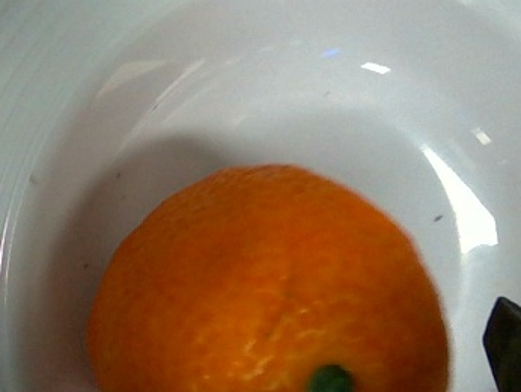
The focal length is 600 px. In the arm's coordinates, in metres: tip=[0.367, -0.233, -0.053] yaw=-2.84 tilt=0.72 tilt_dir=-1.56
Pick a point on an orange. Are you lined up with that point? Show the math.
Orange: at (270, 349)
Going straight down, the gripper lands at: (233, 317)
Gap right in the picture ≈ 0.003 m
Gap up in the picture ≈ -0.005 m
Picture right, in the arm's axes = (cos(yaw), sin(yaw)) = (cos(-2.84), sin(-2.84)) = (-0.955, -0.297)
Picture up, in the arm's axes = (-sin(yaw), cos(yaw)) = (0.297, -0.955)
Move = gap right × picture right + gap up × picture up = 0.003 × (-0.955, -0.297) + (-0.005) × (0.297, -0.955) = (-0.004, 0.004) m
Goal = tip + move = (0.367, -0.233) + (-0.004, 0.004) = (0.363, -0.229) m
Distance to move = √((-0.004)² + 0.004²) = 0.006 m
Lined up (within 0.02 m)? 0.006 < 0.02, so yes
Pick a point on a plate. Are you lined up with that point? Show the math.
Plate: at (294, 18)
Going straight down, the gripper lands at: (233, 317)
Gap right in the picture ≈ 0.027 m
Gap up in the picture ≈ 0.072 m
Picture right, in the arm's axes = (cos(yaw), sin(yaw)) = (cos(-2.84), sin(-2.84)) = (-0.955, -0.297)
Picture up, in the arm's axes = (-sin(yaw), cos(yaw)) = (0.297, -0.955)
Move = gap right × picture right + gap up × picture up = 0.027 × (-0.955, -0.297) + 0.072 × (0.297, -0.955) = (-0.004, -0.077) m
Goal = tip + move = (0.367, -0.233) + (-0.004, -0.077) = (0.363, -0.310) m
Distance to move = √((-0.004)² + (-0.077)²) = 0.077 m
Lined up (within 0.02 m)? 0.077 ≥ 0.02, so no
